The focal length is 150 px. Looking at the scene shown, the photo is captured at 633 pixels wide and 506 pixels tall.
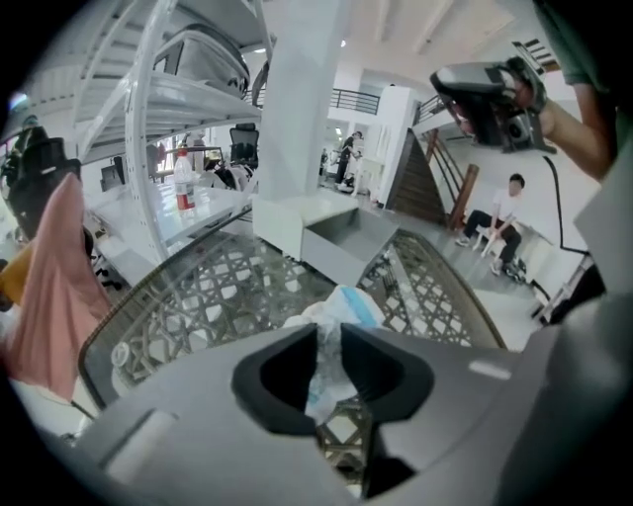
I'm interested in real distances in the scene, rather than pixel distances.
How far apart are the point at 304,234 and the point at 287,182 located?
281 millimetres

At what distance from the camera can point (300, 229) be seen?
236 millimetres

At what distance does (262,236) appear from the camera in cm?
28.7

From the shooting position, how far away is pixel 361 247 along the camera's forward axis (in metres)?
0.34

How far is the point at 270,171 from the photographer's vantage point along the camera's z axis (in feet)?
1.38

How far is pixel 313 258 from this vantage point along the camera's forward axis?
239mm

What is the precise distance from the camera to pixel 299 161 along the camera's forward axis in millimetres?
398

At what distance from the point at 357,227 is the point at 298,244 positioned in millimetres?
187

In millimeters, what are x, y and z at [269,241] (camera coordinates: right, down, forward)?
(-100, -20, 281)

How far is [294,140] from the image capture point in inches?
14.60

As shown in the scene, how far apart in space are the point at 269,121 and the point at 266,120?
0.034 feet

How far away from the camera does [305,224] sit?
23.3cm

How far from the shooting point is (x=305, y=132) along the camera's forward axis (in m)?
0.36

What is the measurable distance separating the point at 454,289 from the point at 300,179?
1.657 feet

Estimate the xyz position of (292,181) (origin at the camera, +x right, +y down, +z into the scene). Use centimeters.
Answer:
(-8.9, -21.6, 42.8)

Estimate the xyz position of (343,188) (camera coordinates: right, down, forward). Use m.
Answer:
(0.359, -1.020, 2.270)
